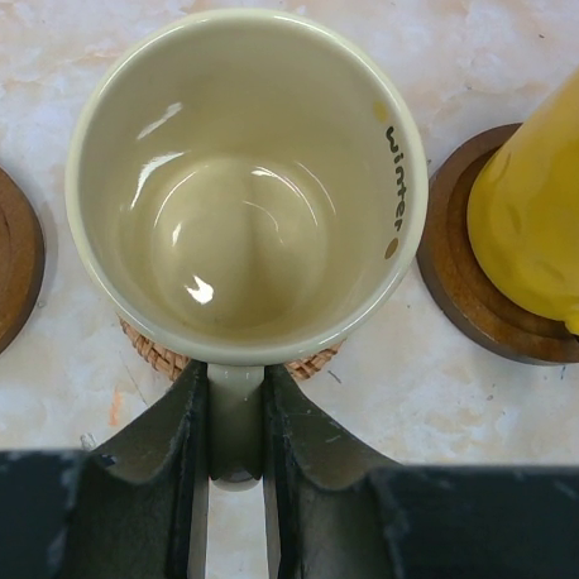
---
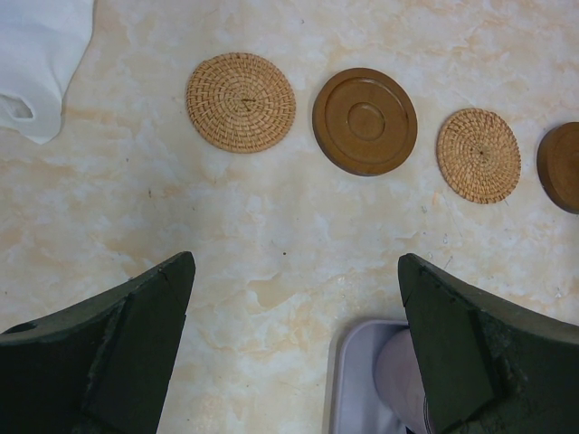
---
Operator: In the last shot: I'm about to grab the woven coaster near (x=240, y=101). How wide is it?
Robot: About 10.0 centimeters.
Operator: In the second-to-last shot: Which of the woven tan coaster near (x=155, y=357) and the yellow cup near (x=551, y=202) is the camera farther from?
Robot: The woven tan coaster lies farther out.
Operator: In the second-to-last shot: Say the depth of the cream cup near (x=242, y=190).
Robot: I'd say 14.0 centimeters.
